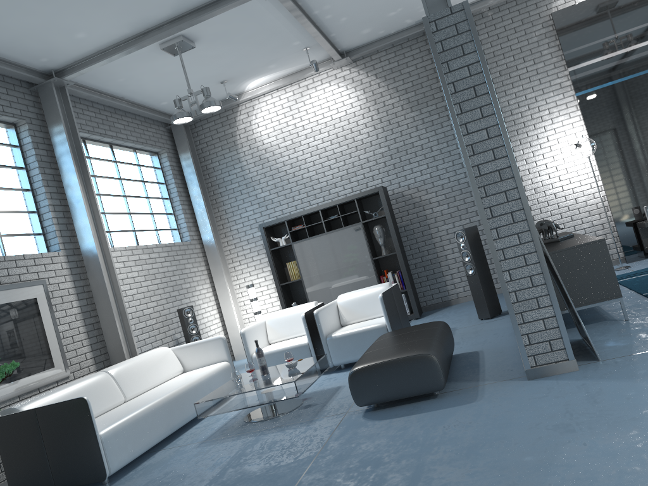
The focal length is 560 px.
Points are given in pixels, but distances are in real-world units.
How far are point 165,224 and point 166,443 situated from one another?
446 cm

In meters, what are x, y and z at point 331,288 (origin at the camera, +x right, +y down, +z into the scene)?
(0.10, 0.66, 8.08)

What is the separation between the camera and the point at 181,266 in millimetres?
8309

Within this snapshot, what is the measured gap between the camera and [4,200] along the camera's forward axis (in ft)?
19.0

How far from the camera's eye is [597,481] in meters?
2.17

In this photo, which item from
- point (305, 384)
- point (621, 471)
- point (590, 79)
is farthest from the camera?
point (590, 79)

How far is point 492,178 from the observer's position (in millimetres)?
3677

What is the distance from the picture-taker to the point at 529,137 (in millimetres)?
7813

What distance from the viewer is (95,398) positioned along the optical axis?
4838mm

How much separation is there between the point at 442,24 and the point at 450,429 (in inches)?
101

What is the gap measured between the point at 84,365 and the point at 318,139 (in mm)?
4658

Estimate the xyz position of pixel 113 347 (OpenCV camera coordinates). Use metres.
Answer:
(-2.31, 1.15, 6.15)

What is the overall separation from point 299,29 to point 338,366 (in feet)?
13.6

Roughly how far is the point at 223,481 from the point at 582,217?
6.23m

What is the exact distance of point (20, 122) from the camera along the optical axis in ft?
20.2

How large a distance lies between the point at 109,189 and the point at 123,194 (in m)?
0.28

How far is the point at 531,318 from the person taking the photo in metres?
3.65

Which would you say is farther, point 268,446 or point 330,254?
point 330,254

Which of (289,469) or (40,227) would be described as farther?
(40,227)

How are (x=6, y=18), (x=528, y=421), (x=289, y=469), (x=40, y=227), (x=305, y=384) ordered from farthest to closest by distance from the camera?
(x=40, y=227) > (x=6, y=18) > (x=305, y=384) > (x=289, y=469) > (x=528, y=421)

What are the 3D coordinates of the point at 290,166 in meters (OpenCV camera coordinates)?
(-0.52, -1.20, 8.79)

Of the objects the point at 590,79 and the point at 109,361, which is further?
the point at 590,79

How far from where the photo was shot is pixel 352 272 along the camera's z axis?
798 centimetres
